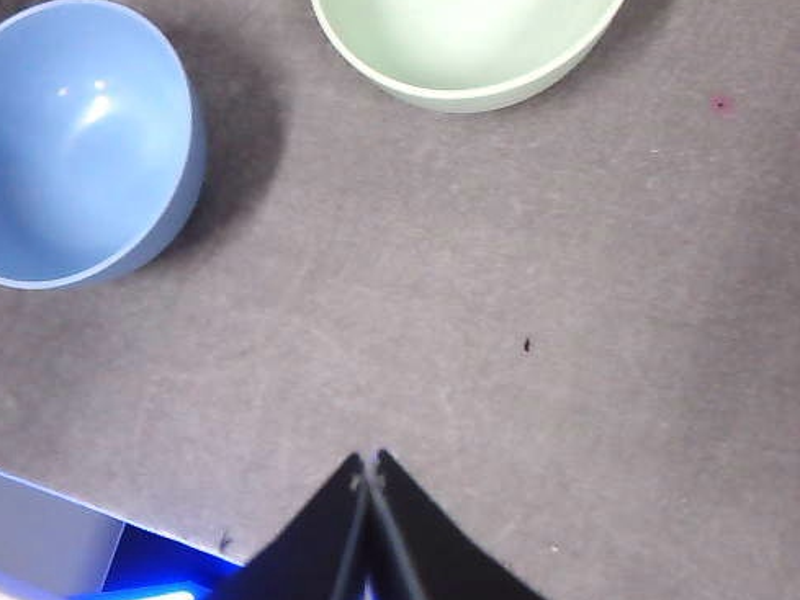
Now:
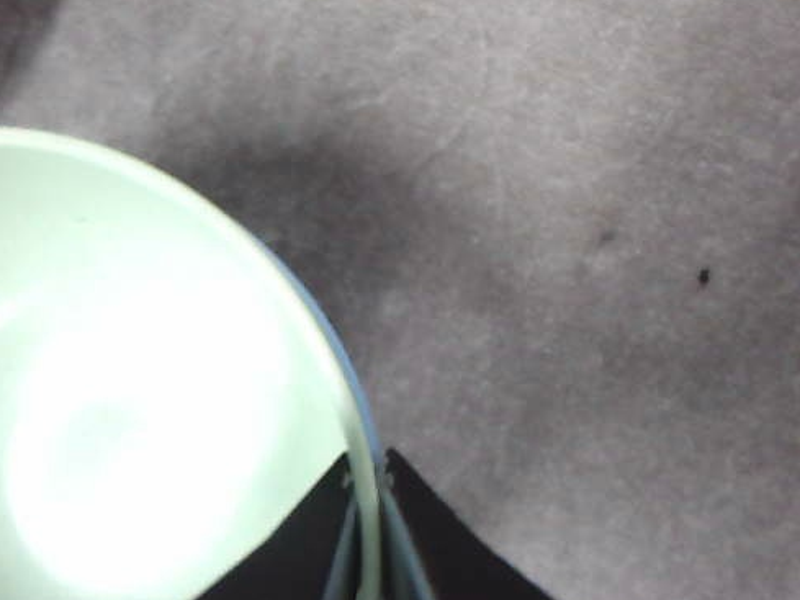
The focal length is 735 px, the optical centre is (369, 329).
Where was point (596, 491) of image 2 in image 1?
[339, 152]
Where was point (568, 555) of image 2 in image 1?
[329, 185]
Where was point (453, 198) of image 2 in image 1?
[259, 31]
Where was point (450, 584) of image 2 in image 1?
on the gripper
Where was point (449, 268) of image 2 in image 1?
[260, 64]
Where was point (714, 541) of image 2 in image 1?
[395, 161]
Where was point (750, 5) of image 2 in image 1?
out of view
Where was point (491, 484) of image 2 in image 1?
[290, 161]
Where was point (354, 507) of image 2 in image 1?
on the gripper
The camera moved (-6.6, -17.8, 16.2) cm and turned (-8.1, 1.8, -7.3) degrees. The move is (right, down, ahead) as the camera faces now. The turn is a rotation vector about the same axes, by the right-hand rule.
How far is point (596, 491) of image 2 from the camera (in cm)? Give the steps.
In image 1: (339, 152)
Lens distortion: small
Without the rotation = (339, 152) rotated by (8.1, -1.8, 7.3) degrees = (345, 33)
Parallax in y = 33 - 491 = -458 px
Pixels from centre = 33 - 329 = -296 px
Depth = (focal length * move down - pixels from centre * move ahead) / parallax = (735 * (-17.8) - (-296) * 16.2) / (-458) = (-13083 - (-4795.2)) / (-458) = -8287.8 / (-458) = 18.1 cm
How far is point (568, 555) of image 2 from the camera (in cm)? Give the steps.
In image 1: (329, 185)
Lens distortion: small
Without the rotation = (329, 185) rotated by (8.1, -1.8, 7.3) degrees = (330, 67)
Parallax in y = 67 - 555 = -488 px
Pixels from centre = 67 - 329 = -262 px
Depth = (focal length * move down - pixels from centre * move ahead) / parallax = (735 * (-17.8) - (-262) * 16.2) / (-488) = (-13083 - (-4244.4)) / (-488) = -8838.6 / (-488) = 18.1 cm
